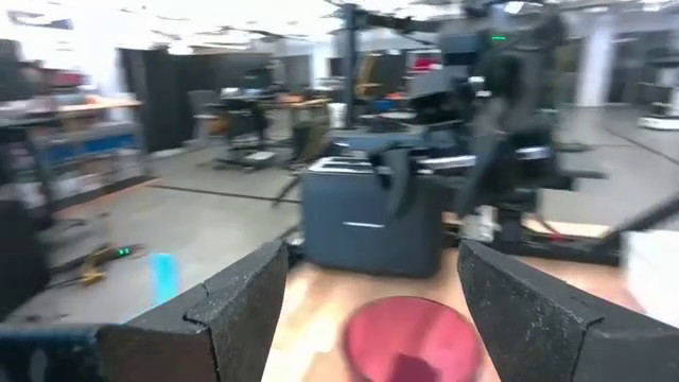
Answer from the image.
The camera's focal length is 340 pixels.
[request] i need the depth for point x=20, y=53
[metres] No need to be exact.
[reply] About 2.37 metres from the camera.
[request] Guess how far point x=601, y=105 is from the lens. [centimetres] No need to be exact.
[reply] It's about 416 centimetres away.
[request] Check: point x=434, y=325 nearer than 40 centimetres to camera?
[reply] yep
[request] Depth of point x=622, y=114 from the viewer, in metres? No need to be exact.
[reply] That's 4.10 metres.
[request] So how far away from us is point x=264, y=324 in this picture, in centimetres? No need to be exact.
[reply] About 8 centimetres.
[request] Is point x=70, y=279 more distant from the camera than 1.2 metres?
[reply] yep
